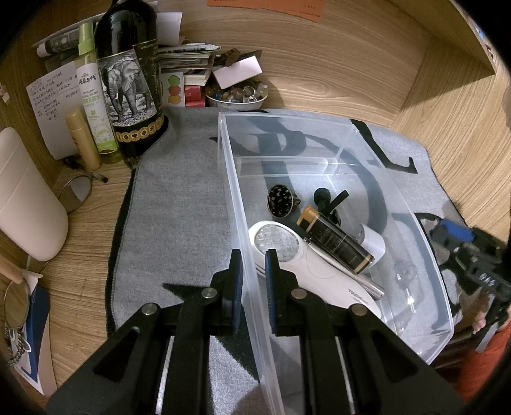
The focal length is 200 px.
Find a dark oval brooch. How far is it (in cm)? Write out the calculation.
Pixel: (281, 200)
Endpoints: (269, 190), (291, 211)
Apparent size = √((291 - 269)² + (211 - 190)²) = 30 px
Actual size ≈ 3.1 cm
Distance from the camera = focal length · actual size / apparent size = 200 · 3.1 / 30 = 20.7 cm
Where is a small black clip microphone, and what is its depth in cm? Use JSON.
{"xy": [324, 198], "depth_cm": 20.5}
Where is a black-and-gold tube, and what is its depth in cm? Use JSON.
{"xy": [335, 243], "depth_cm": 15.9}
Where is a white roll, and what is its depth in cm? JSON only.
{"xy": [372, 239], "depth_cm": 15.6}
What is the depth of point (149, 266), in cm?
15.5
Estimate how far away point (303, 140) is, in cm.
21.4
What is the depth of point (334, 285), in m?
0.136
